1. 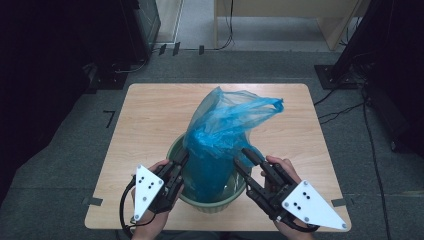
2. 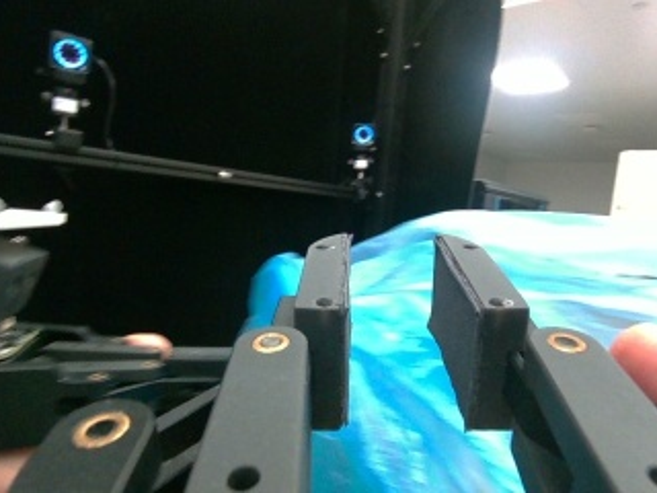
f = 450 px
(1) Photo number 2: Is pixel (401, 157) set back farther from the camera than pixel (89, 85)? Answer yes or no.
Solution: yes
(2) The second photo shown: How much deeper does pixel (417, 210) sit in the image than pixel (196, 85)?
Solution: 38cm
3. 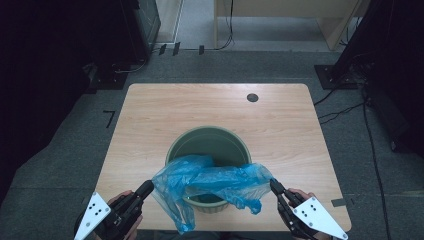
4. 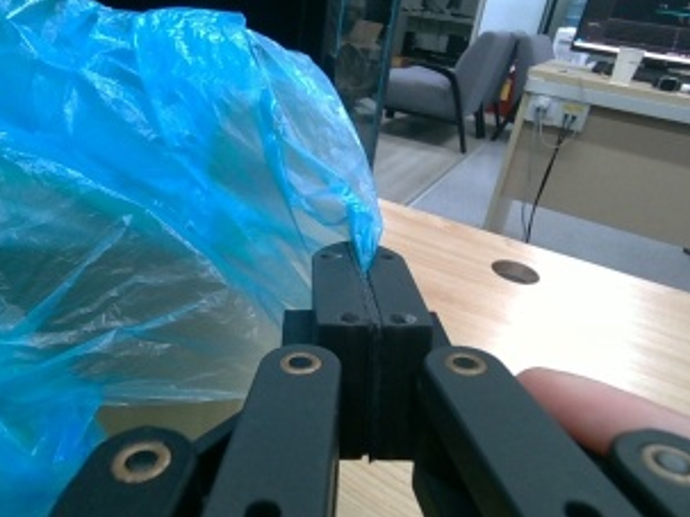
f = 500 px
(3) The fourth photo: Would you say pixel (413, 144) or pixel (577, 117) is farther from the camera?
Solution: pixel (413, 144)
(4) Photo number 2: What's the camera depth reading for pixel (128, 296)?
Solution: 120cm
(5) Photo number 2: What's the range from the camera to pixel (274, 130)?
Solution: 139cm
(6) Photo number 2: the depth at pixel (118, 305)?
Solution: 119cm
